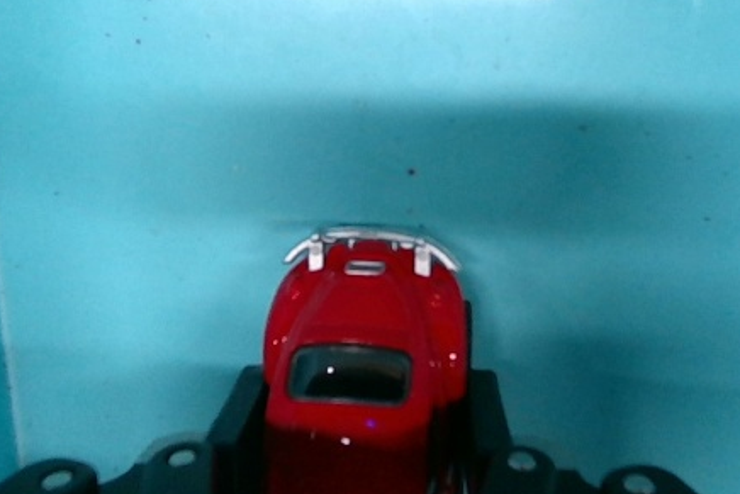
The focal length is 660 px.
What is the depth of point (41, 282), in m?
0.163
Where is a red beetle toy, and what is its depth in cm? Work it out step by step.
Location: (365, 389)
Edges: (268, 400), (458, 402)
Size in pixels = sqrt((458 - 268)^2 + (402 - 400)^2) = 190 px
Actual size ≈ 3.8 cm
Depth = focal length * actual size / size in pixels = 660 * 3.8 / 190 = 13.2 cm
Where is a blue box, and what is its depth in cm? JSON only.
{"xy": [430, 99], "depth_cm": 15.2}
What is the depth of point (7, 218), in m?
0.161
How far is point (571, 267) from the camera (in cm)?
15.7
